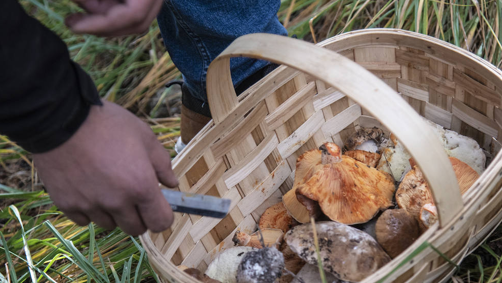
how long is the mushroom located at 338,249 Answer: That's around 108 mm.
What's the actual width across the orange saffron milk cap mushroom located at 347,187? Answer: 94 mm
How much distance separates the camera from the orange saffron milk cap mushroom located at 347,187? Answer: Around 696 mm.
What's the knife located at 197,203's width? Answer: Close to 19 mm.
